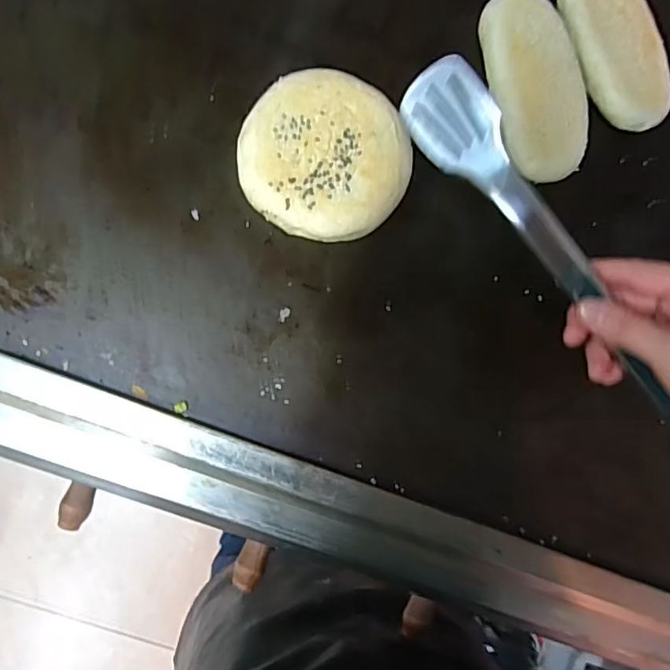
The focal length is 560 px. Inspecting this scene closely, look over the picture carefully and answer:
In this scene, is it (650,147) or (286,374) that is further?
(650,147)

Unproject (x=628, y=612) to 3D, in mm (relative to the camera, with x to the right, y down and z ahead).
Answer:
(216, 205, 443)

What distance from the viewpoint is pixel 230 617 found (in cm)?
74.6

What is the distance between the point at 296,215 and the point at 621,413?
0.29m

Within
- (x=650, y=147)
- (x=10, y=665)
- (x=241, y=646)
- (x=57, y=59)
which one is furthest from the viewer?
(x=10, y=665)

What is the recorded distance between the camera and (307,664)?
559mm

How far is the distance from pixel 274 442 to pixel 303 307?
0.10 m

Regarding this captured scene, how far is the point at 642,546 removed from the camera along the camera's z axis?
0.45 metres

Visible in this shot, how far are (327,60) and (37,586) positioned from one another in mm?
1315

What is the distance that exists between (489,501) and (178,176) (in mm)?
329

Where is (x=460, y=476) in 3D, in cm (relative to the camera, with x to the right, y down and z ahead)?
(9.0, 10.2, 42.3)

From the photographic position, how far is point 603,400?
17.60 inches

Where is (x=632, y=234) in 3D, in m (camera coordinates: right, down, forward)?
(0.237, -0.083, 0.464)

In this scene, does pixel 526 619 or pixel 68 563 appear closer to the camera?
pixel 526 619

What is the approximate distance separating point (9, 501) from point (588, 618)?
1.24 metres

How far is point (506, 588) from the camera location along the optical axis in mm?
422

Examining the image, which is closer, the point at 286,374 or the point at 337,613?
the point at 286,374

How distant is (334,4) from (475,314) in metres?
0.26

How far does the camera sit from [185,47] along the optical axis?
389 millimetres

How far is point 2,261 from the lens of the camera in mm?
362

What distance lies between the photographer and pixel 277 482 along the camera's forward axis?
0.39m

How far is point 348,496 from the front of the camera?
0.40 meters

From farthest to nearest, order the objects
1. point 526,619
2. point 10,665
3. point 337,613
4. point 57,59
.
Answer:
1. point 10,665
2. point 337,613
3. point 526,619
4. point 57,59
